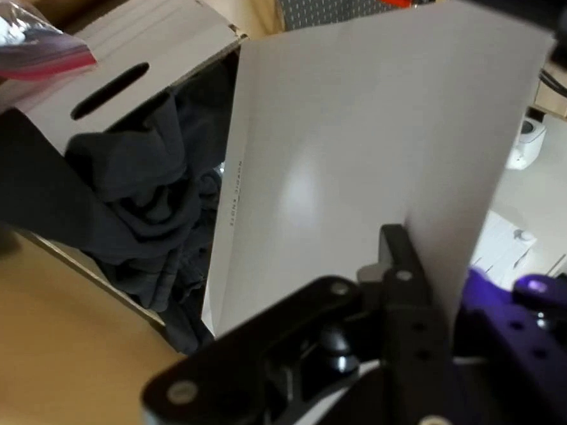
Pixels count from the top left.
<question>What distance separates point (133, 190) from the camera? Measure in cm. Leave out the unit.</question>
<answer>50.6</answer>
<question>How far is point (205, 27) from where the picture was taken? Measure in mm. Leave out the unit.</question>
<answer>543</answer>
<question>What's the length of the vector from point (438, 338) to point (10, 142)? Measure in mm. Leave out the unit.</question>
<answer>453</answer>
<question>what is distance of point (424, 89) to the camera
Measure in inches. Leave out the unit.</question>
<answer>5.7</answer>
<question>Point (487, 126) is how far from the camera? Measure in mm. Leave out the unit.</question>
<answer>116</answer>
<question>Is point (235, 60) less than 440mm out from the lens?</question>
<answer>no</answer>
